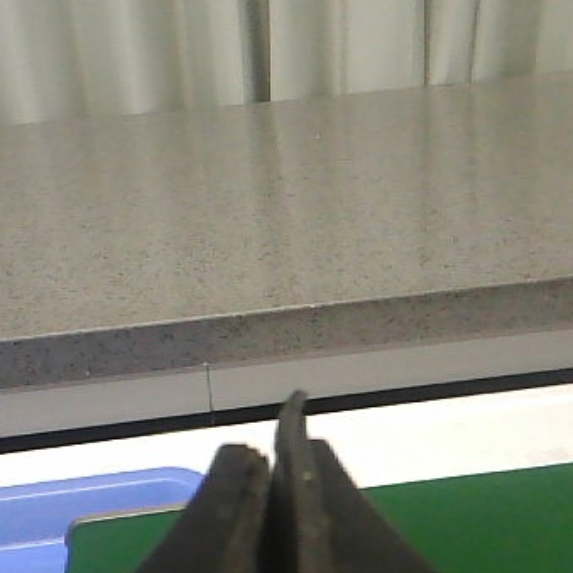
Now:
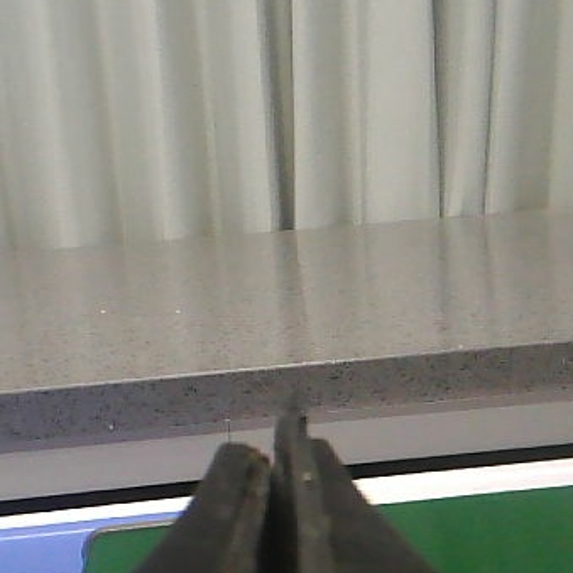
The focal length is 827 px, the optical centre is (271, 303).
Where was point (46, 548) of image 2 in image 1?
[29, 511]
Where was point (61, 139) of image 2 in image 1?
[14, 4]
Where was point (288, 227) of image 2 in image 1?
[263, 98]
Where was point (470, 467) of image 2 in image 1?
[447, 398]
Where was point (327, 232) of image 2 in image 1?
[304, 105]
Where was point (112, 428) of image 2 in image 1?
[88, 374]
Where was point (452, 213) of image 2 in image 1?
[437, 80]
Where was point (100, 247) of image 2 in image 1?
[64, 122]
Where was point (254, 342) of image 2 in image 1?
[230, 274]
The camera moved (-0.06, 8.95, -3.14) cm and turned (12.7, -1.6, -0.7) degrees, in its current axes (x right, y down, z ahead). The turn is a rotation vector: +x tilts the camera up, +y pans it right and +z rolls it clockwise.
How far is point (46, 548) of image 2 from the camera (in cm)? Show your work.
Same point in image 1: (29, 511)
Lens distortion: small
Without the rotation = (29, 511) rotated by (-12.7, 1.6, 0.7) degrees = (31, 715)
Shift in y = 715 - 548 = 167 px
Pixels from centre = 715 - 303 = 412 px
Depth = (focal length * move down - pixels from centre * move ahead) / shift = (827 * 8.95 - 412 * (-3.14)) / 167 = (7401.65 - (-1293.68)) / 167 = 8695.33 / 167 = 52.1 cm
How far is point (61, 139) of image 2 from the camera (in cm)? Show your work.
Same point in image 1: (14, 4)
Lens distortion: small
Without the rotation = (14, 4) rotated by (-12.7, 1.6, 0.7) degrees = (54, 198)
Shift in y = 198 - 139 = 59 px
Pixels from centre = 198 - 303 = -105 px
Depth = (focal length * move down - pixels from centre * move ahead) / shift = (827 * 8.95 - (-105) * (-3.14)) / 59 = (7401.65 - 329.7) / 59 = 7071.95 / 59 = 119.9 cm
